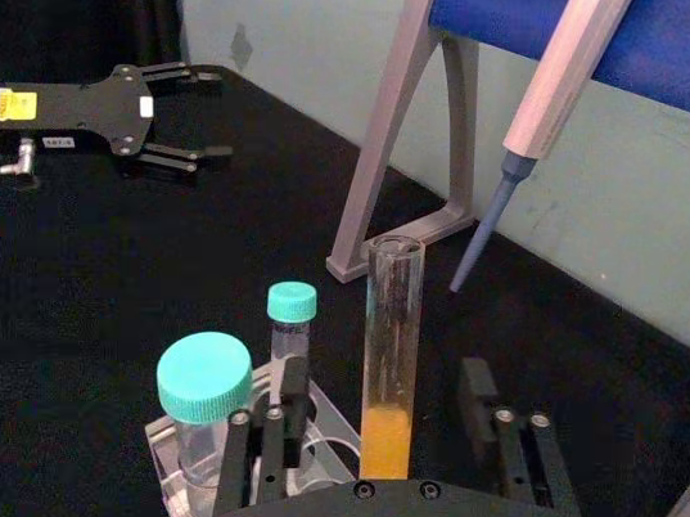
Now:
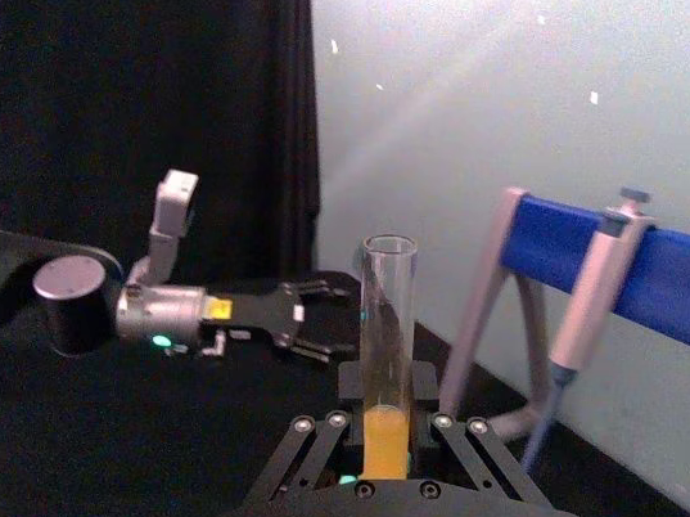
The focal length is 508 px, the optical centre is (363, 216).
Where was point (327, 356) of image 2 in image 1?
[193, 164]
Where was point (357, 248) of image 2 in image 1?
[238, 33]
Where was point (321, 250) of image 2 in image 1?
[190, 37]
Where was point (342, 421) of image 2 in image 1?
on the gripper
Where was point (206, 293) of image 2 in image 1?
out of view
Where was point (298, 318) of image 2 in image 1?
[147, 114]
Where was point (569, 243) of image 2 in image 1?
out of view
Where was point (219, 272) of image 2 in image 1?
[59, 74]
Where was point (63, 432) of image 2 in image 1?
out of view
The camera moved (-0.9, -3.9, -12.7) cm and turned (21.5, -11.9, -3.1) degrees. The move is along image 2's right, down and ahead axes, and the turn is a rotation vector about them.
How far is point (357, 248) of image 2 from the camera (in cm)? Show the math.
Same point in image 1: (238, 33)
Lens distortion: small
With the camera's turn undone = (238, 33) rotated by (-21.5, 11.9, 3.1) degrees = (355, 230)
Disparity in y = 230 - 248 = -18 px
Pixels from centre = 230 - 216 = 14 px
Depth = (focal length × move down - pixels from centre × move ahead) / disparity = (508 × (-3.9) - 14 × (-12.7)) / (-18) = (-1981.2 - (-177.8)) / (-18) = -1803.4 / (-18) = 100.2 cm
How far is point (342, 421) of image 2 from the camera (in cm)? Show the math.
Same point in image 1: it moves with the camera, so can't triangulate
Depth ≈ 13.8 cm
